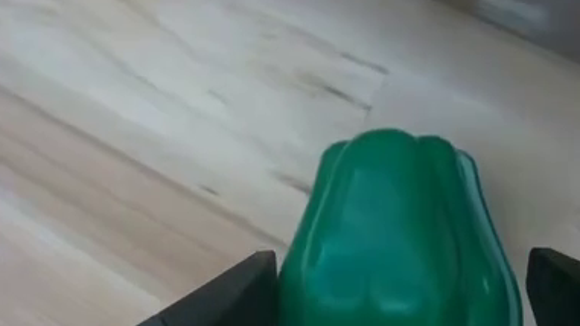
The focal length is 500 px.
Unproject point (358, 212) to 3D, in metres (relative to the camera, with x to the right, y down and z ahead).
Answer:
(0.013, 0.009, 0.089)

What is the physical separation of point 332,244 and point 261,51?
6.9 cm

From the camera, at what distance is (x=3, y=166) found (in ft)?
0.559

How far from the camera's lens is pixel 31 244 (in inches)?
6.57

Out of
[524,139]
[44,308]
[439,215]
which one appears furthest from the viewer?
[44,308]

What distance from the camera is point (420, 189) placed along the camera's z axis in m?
0.088

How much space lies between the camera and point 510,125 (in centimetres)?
11.5

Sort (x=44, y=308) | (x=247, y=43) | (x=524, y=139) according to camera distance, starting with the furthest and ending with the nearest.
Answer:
(x=44, y=308) > (x=247, y=43) > (x=524, y=139)

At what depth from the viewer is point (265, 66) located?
13.8 cm

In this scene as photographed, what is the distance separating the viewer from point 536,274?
0.095m

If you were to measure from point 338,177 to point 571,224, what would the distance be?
6.1cm

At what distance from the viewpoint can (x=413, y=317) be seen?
3.13 inches

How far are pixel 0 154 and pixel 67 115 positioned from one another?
29mm

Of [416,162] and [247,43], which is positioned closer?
[416,162]

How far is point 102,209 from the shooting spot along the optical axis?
6.19 inches

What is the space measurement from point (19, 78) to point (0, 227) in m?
0.048

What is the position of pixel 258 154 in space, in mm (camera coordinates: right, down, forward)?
(-8, -2, 139)

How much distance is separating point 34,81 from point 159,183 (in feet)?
0.176

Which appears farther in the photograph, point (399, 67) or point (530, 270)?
point (399, 67)

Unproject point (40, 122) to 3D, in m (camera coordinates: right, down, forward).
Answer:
(-0.076, -0.012, 0.165)

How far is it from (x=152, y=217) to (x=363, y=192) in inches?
3.21

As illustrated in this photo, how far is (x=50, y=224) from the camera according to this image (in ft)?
0.538

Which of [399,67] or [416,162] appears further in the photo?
[399,67]
